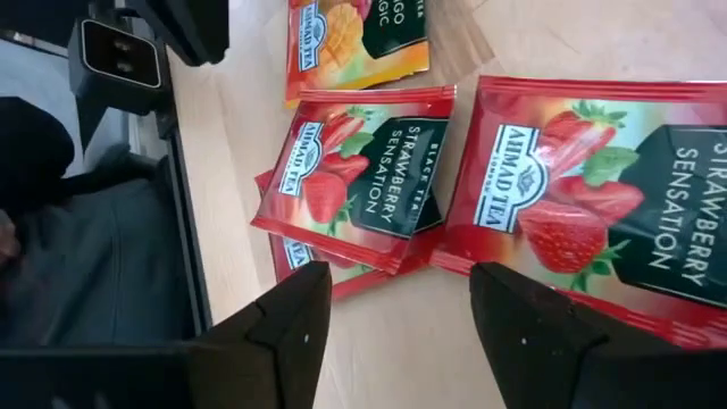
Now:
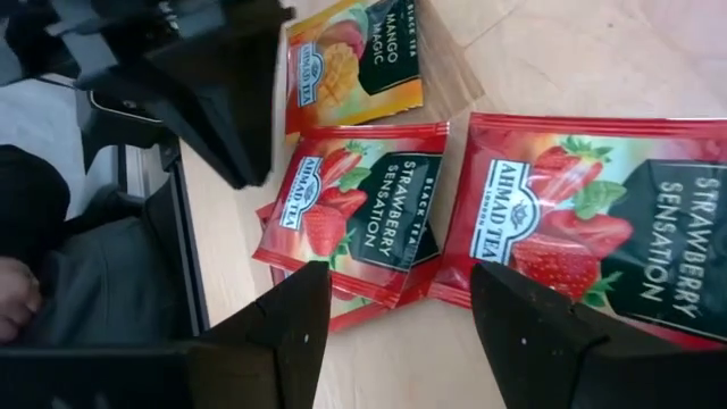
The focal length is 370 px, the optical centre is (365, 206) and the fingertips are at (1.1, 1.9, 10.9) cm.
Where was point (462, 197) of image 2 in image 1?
[467, 163]
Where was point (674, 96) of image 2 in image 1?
[696, 57]
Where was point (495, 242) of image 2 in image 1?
[500, 209]
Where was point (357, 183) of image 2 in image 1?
[359, 149]
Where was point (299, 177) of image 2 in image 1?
[299, 143]
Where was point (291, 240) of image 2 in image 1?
[290, 206]
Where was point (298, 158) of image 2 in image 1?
[298, 123]
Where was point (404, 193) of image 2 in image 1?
[408, 159]
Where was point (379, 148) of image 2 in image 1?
[383, 113]
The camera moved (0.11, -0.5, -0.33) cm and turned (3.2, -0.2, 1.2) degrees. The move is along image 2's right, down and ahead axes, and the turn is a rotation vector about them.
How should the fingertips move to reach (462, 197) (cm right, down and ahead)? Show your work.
Same point in image 1: (467, 163)
Lens distortion: small, but the shift is too small to rely on once the turn is undone
Depth by eye ≈ 12.6 cm
Right of the camera = (x - centre x) * depth / focal length = (462 - 365) * 12.6 / 370 = 3.3 cm
Down from the camera = (y - centre y) * depth / focal length = (197 - 206) * 12.6 / 370 = -0.3 cm
From the fingertips = (right, down, depth) - fingertips = (3.3, -0.3, 12.6) - (1.1, 1.9, 10.9) = (2.2, -2.2, 1.7) cm
Between the fingers? no
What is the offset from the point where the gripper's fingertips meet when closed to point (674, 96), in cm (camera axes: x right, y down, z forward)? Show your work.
Same point in image 1: (696, 57)
Lens distortion: small
Without the rotation = (696, 57) rotated by (-3.2, 0.2, -1.2) degrees = (688, 73)
Disparity in y = 73 - 96 = -23 px
Pixels from centre = 73 - 206 = -133 px
Depth = (focal length * move down - pixels from centre * move ahead) / disparity = (370 * (-0.5) - (-133) * (-0.33)) / (-23) = (-185 - 43.89) / (-23) = -228.89 / (-23) = 10.0 cm
Right of the camera = (x - centre x) * depth / focal length = (674 - 365) * 10.0 / 370 = 8.4 cm
Down from the camera = (y - centre y) * depth / focal length = (96 - 206) * 10.0 / 370 = -3.0 cm
From the fingertips = (right, down, depth) - fingertips = (8.4, -3.0, 10.0) - (1.1, 1.9, 10.9) = (7.3, -4.9, -0.9) cm
Between the fingers? no
